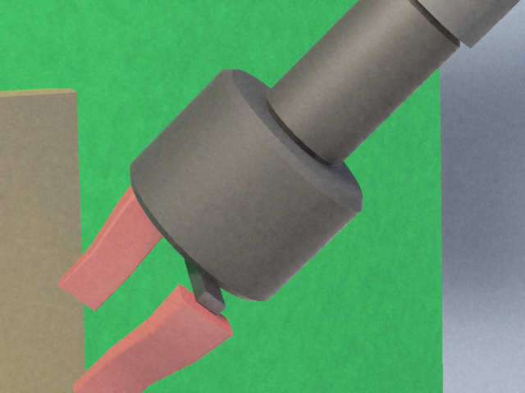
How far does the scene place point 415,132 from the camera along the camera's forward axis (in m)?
5.283

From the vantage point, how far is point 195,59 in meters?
3.916

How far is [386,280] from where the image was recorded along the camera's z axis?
16.687ft

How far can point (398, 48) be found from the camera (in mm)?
629

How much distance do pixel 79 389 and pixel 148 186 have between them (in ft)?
0.290

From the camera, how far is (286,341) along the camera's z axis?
4426 millimetres

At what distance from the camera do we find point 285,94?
0.645m

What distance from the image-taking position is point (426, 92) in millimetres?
5364

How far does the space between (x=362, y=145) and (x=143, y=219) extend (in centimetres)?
417.5

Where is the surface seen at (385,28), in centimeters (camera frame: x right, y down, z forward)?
(4.9, -6.7, 62.9)

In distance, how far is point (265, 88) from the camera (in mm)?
683

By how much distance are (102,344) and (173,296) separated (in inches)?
116.74

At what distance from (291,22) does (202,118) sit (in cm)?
379.3

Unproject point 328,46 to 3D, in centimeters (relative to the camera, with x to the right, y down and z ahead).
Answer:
(2.7, -6.1, 64.0)

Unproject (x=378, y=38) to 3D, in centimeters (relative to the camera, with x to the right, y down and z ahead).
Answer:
(4.6, -6.3, 62.9)

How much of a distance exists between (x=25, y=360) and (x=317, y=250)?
0.916 metres

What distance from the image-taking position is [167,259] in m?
3.817
